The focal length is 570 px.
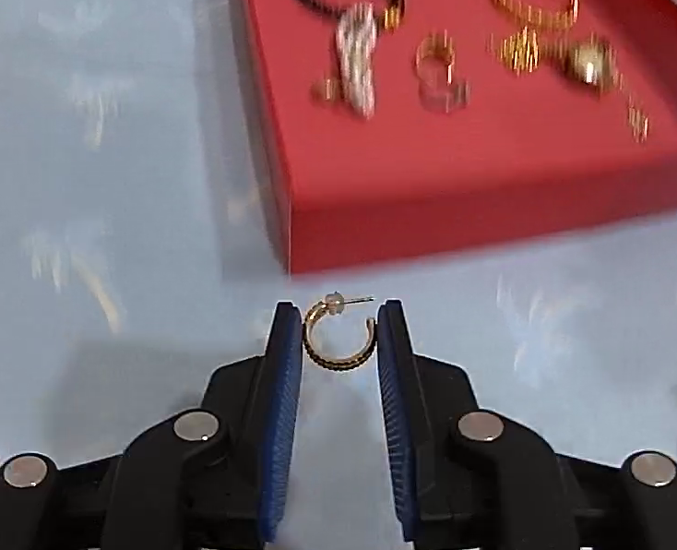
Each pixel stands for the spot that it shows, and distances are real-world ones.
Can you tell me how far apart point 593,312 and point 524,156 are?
0.084 meters

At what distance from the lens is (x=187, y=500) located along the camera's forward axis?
0.073 meters

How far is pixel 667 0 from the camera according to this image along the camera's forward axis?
0.849ft

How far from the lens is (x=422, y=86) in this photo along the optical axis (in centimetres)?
26.4

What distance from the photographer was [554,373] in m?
0.189

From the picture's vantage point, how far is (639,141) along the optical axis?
0.260m

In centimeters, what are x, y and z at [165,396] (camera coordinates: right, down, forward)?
(-5.5, 4.0, 17.4)

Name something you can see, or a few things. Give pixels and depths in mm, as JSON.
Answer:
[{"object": "red tray", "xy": [511, 217], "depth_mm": 197}]

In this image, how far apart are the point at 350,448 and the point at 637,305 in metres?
0.127

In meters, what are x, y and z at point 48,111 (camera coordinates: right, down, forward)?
(-0.141, -0.074, 0.240)

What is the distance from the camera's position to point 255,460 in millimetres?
81

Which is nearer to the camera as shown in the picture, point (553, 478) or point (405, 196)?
point (553, 478)

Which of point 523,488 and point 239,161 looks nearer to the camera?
point 523,488

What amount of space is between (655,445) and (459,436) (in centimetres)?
13.9

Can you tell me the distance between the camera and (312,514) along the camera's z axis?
15.8cm

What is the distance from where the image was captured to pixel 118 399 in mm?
171

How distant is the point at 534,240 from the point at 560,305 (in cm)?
2.9

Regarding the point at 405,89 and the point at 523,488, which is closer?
the point at 523,488
